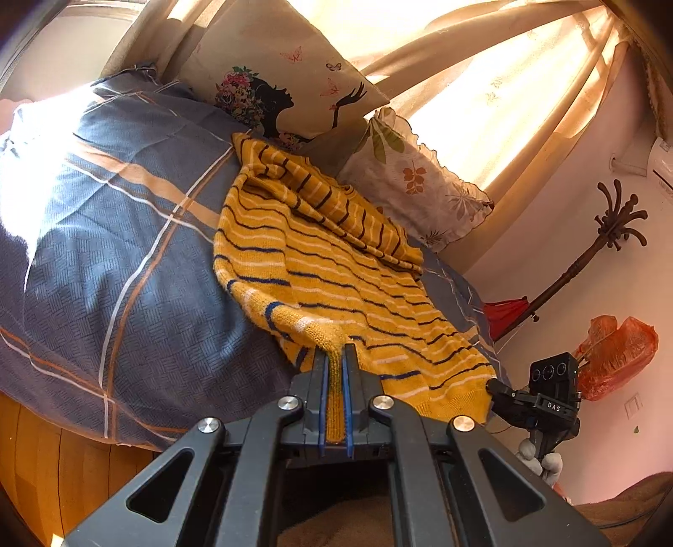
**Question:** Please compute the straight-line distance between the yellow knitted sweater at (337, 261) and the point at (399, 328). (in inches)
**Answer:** 4.8 in.

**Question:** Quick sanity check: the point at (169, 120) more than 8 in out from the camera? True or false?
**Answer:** True.

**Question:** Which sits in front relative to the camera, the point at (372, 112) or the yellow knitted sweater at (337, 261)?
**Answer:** The yellow knitted sweater at (337, 261).

